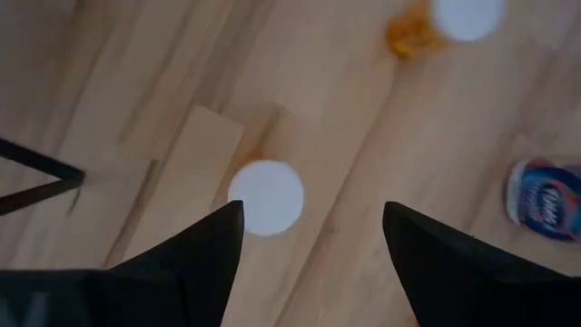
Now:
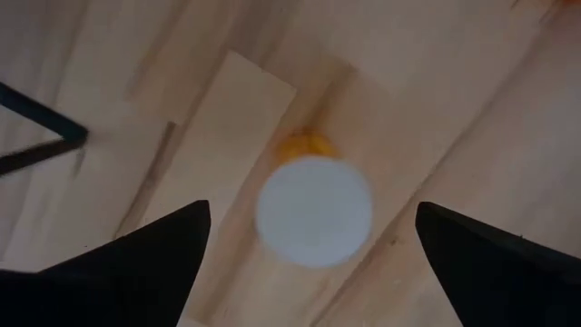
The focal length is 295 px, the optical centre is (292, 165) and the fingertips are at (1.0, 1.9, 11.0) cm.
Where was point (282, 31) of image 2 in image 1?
[232, 87]
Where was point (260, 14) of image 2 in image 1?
[215, 78]
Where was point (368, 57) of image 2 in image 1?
[292, 100]
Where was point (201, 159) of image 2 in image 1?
[178, 185]
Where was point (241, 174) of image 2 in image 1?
[210, 194]
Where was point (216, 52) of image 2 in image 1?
[186, 105]
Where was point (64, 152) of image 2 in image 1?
[63, 191]
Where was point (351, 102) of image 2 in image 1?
[285, 131]
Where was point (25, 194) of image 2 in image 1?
[23, 233]
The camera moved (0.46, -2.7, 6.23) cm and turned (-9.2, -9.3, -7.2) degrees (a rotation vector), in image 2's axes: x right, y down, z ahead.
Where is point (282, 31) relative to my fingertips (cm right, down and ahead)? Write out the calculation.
Match in image 1: (232, 87)
Lens distortion: small, but there's too little parallax to triangulate reliably
Depth by eye ≈ 15.2 cm
Right of the camera = (x - centre x) * depth / focal length = (282 - 292) * 15.2 / 295 = -0.5 cm
Down from the camera = (y - centre y) * depth / focal length = (31 - 165) * 15.2 / 295 = -6.9 cm
From the fingertips = (right, down, depth) - fingertips = (-0.5, -6.9, 15.2) - (1.0, 1.9, 11.0) = (-1.5, -8.8, 4.2) cm
Between the fingers? no
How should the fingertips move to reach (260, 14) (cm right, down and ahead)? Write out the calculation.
Match in image 1: (215, 78)
Lens distortion: small
Corrected for the turn = (215, 78) rotated by (9.2, 9.3, 7.2) degrees = (276, 20)
Disparity in x = 276 - 260 = 16 px
Pixels from centre = 276 - 292 = -16 px
Depth = (focal length * move right - pixels from centre * move ahead) / disparity = (295 * 0.46 - (-16) * 6.23) / 16 = (135.7 - (-99.68)) / 16 = 235.38 / 16 = 14.7 cm
Right of the camera = (x - centre x) * depth / focal length = (260 - 292) * 14.7 / 295 = -1.6 cm
Down from the camera = (y - centre y) * depth / focal length = (14 - 165) * 14.7 / 295 = -7.5 cm
From the fingertips = (right, down, depth) - fingertips = (-1.6, -7.5, 14.7) - (1.0, 1.9, 11.0) = (-2.6, -9.4, 3.7) cm
Between the fingers? no
